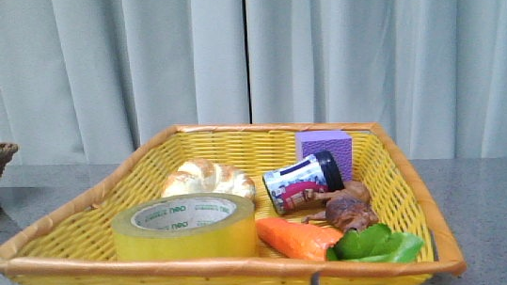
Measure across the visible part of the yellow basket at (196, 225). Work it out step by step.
Physical size ≈ 28.8 cm
Edge pixels: (23, 230), (444, 220)
Apparent size = √((444 - 23)² + (230 - 220)²) = 421 px
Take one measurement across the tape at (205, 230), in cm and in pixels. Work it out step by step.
Physical size ≈ 10.4 cm
Edge pixels: (112, 229), (254, 223)
Apparent size = √((254 - 112)² + (229 - 223)²) = 142 px
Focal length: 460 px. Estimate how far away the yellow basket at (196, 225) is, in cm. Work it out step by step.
Distance = focal length · physical size / apparent size = 460 · 28.8 / 421 = 31.5 cm
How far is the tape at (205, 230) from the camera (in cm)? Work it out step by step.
Distance = focal length · physical size / apparent size = 460 · 10.4 / 142 = 33.7 cm
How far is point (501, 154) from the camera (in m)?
0.758
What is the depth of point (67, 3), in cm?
69.6
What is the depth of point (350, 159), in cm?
53.8
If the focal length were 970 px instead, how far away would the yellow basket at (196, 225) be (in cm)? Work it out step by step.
Distance = focal length · physical size / apparent size = 970 · 28.8 / 421 = 66.4 cm
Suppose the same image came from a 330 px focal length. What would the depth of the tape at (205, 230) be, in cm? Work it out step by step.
Distance = focal length · physical size / apparent size = 330 · 10.4 / 142 = 24.2 cm
